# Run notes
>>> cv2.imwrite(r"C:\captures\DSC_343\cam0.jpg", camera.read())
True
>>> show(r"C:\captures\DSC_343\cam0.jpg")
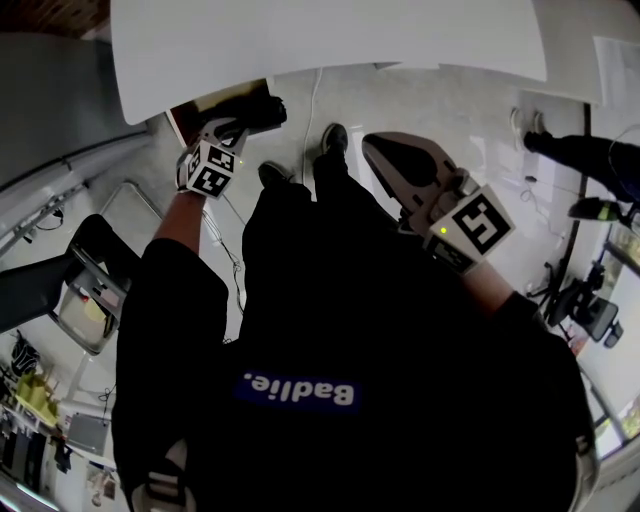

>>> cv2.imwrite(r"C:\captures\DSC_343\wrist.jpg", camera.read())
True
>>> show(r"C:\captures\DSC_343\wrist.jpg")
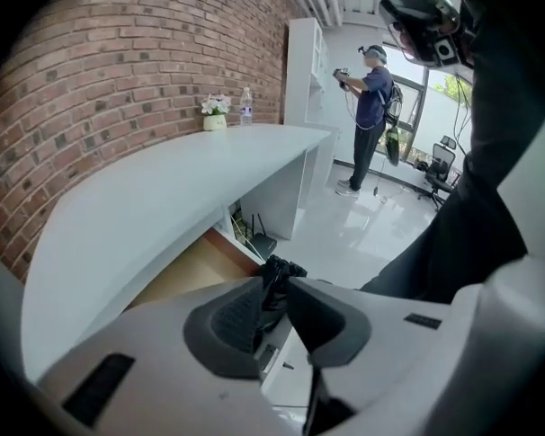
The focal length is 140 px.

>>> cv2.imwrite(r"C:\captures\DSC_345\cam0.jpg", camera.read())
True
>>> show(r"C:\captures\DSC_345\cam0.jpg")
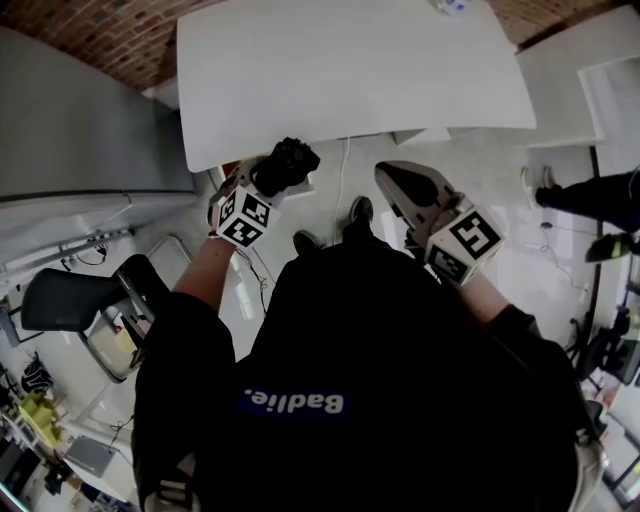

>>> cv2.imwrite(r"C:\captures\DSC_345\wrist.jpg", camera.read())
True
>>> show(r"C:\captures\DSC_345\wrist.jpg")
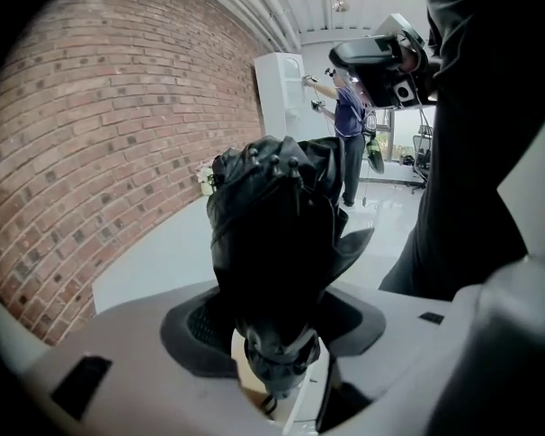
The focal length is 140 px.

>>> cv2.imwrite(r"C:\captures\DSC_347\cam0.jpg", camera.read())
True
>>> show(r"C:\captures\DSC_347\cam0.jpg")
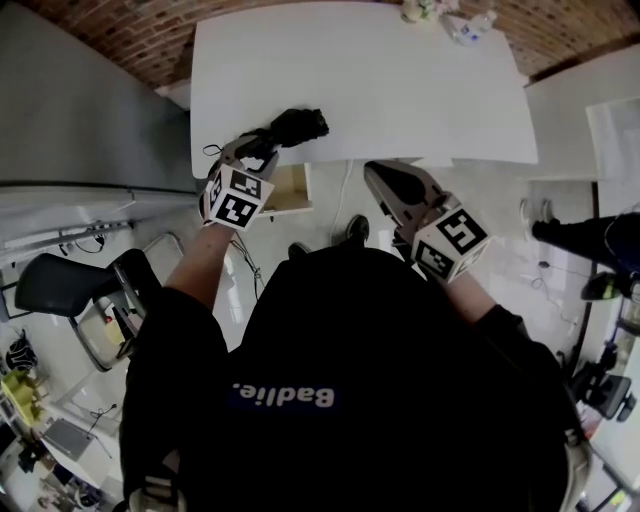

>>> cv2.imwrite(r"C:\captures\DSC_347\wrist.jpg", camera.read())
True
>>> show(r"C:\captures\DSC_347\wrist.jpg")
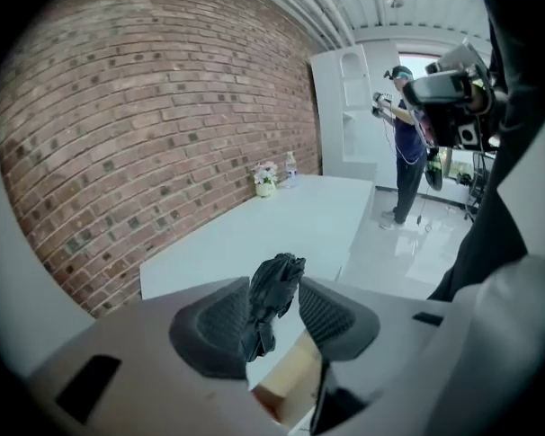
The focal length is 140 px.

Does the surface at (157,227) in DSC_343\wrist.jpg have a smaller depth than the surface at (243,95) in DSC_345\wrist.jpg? Yes
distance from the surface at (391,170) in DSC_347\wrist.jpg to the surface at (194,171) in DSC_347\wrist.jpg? 281.4 cm
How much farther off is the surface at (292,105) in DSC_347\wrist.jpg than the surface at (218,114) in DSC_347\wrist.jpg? 39.5 cm
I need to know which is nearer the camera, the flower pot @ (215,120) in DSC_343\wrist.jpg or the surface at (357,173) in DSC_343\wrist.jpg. The flower pot @ (215,120) in DSC_343\wrist.jpg
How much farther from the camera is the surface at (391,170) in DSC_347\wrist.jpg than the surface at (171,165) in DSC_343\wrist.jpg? 158.5 cm
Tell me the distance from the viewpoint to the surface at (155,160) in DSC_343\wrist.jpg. 26.9 cm
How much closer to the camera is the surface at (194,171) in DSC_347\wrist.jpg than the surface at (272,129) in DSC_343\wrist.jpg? 9.7 cm
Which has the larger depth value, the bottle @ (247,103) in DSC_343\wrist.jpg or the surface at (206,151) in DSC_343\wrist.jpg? The bottle @ (247,103) in DSC_343\wrist.jpg
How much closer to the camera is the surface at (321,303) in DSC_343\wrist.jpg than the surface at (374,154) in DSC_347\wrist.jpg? 176.7 cm
